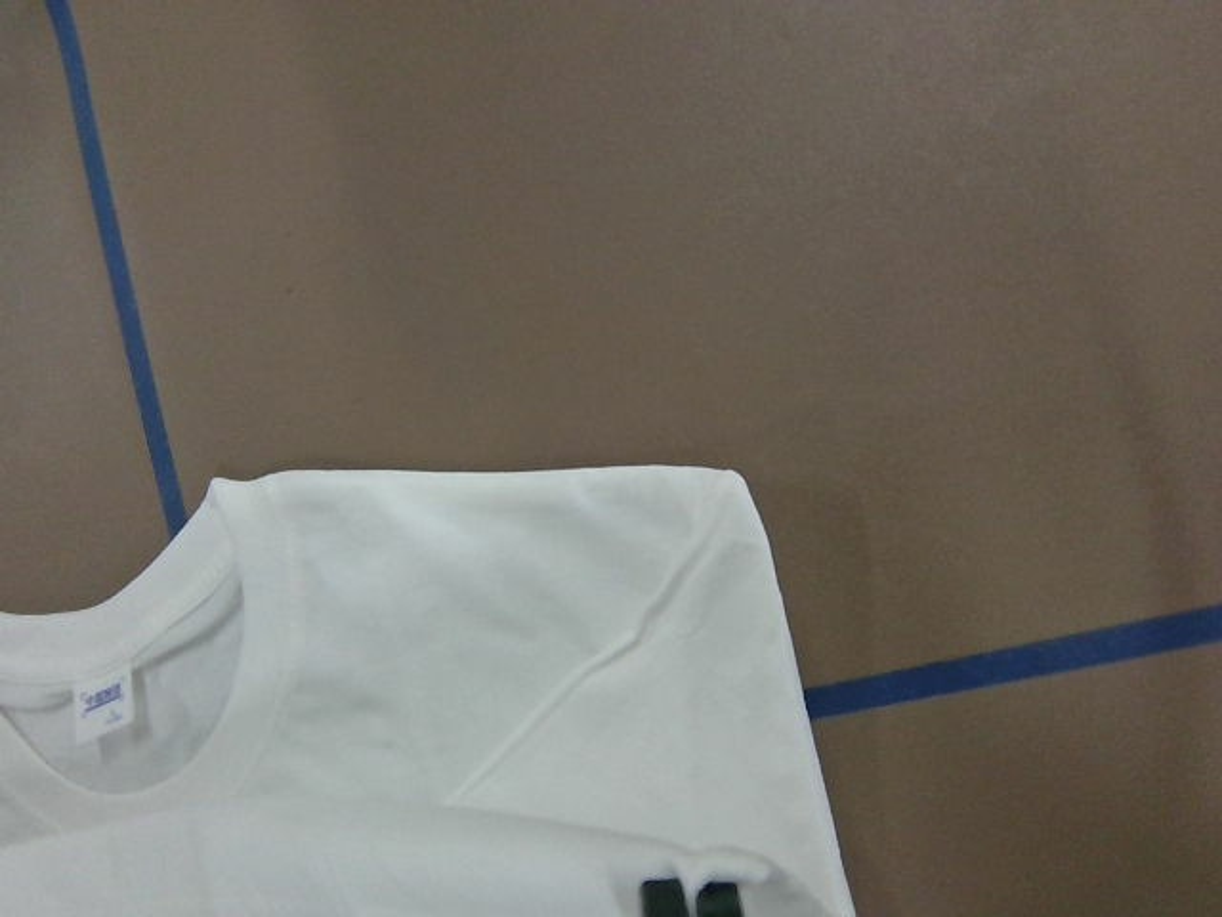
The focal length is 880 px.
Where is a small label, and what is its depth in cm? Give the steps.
Position in the image: (104, 707)
Endpoints: (94, 679), (111, 729)
Apparent size = sqrt((111 - 94)^2 + (729 - 679)^2) = 53 px
Real size: about 2.1 cm
Distance from the camera = focal length * real size / apparent size = 880 * 2.1 / 53 = 34.9 cm
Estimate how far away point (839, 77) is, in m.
0.274
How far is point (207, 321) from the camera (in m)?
0.339
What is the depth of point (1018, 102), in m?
0.259
